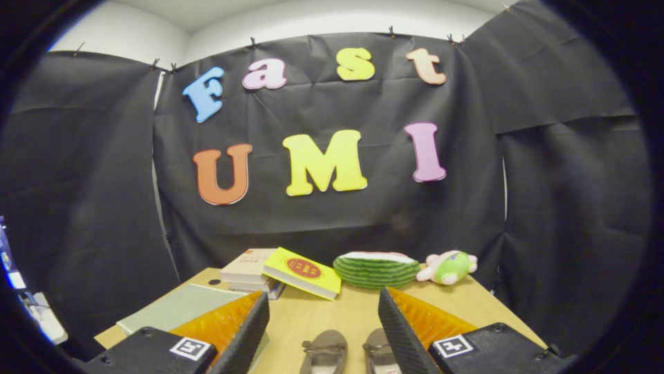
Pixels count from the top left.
How far does the camera sit from the wooden table seen at (x=316, y=318)? A rough figure will do.

Around 520 millimeters

How far back from the lens is point (x=172, y=254)? A rough figure will do.

Around 961 millimeters

How much distance separates the camera from the green striped cushion seen at (x=375, y=269)? A rough figure will do.

Around 649 millimeters

Estimate the distance between the camera and the yellow book seen at (x=301, y=272). A rough figure will do.

Around 667 millimeters

Which one is closer up, point (x=454, y=262) or point (x=469, y=253)?

Point (x=454, y=262)

